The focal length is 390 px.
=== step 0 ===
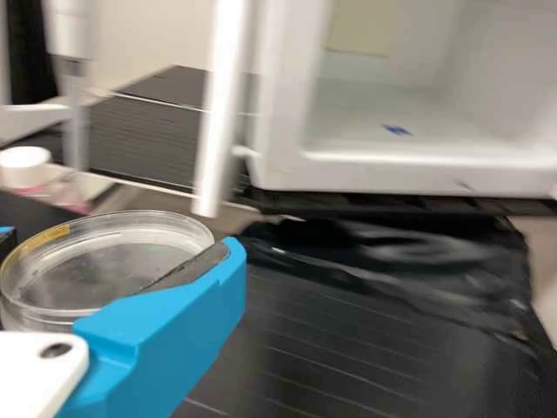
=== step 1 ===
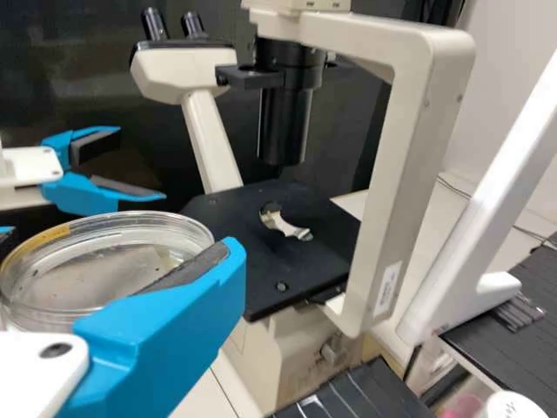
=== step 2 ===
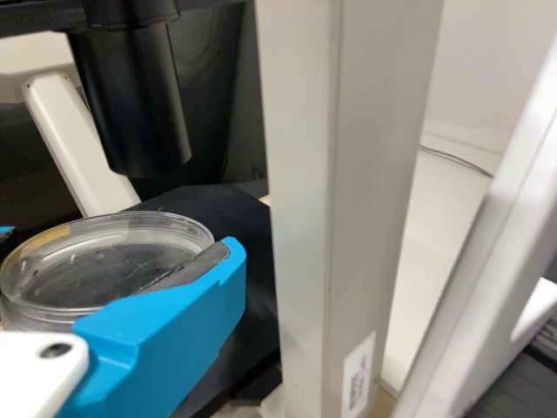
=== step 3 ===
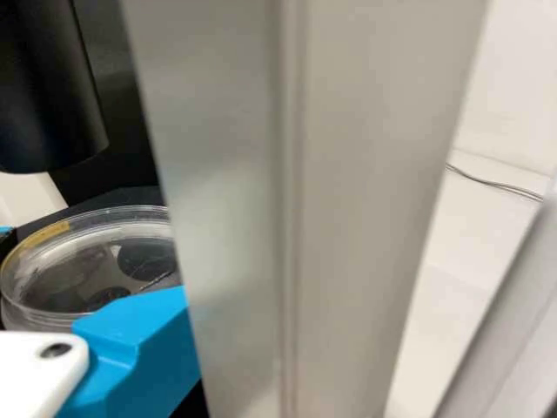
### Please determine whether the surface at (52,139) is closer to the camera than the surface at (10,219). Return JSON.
{"value": true}

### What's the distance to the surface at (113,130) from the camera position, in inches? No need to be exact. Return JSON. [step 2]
{"value_in": 7}

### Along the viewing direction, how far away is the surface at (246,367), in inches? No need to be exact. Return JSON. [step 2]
{"value_in": 7}

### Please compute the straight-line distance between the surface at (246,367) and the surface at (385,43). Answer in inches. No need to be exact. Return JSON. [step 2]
{"value_in": 6}

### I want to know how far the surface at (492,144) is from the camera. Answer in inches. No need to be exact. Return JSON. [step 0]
{"value_in": 17}

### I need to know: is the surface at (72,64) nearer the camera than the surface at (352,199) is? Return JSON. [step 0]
{"value": true}

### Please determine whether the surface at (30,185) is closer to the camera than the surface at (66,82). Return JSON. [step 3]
{"value": false}

